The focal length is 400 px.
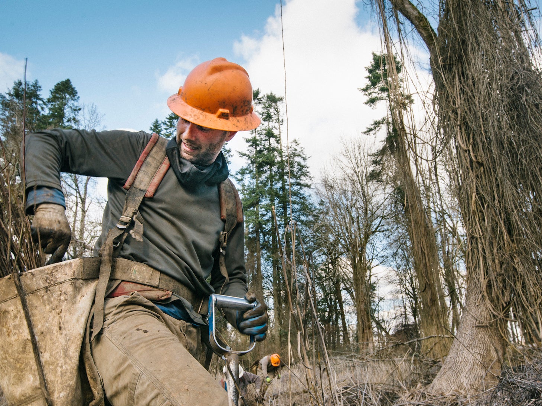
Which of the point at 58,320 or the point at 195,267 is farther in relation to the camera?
the point at 195,267

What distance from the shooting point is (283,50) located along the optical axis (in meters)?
2.20

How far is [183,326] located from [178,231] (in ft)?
1.53

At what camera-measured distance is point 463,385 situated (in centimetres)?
394

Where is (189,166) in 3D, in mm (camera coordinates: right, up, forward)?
(-429, 192, 2119)

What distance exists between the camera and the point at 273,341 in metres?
12.4

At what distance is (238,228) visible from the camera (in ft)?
8.14

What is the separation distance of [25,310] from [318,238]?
1743cm

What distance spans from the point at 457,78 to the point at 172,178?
383 centimetres

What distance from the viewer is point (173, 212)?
6.73 ft

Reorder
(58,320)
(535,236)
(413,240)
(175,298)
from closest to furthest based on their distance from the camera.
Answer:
1. (58,320)
2. (175,298)
3. (535,236)
4. (413,240)

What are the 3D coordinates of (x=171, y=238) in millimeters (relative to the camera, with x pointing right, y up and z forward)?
(-487, -177, 1967)

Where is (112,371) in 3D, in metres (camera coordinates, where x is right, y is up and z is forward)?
(-0.60, -0.64, 1.52)

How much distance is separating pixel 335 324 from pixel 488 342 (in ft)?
50.0

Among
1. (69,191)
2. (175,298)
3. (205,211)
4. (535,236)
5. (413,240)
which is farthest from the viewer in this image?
(69,191)

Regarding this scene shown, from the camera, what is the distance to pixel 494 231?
421 centimetres

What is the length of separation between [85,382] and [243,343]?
7.39 m

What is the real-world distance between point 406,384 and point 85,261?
452 centimetres

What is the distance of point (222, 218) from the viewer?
233 cm

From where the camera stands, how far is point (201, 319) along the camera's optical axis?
6.84 ft

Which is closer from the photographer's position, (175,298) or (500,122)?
(175,298)

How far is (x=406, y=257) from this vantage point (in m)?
18.0

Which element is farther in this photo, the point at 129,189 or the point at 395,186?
the point at 395,186
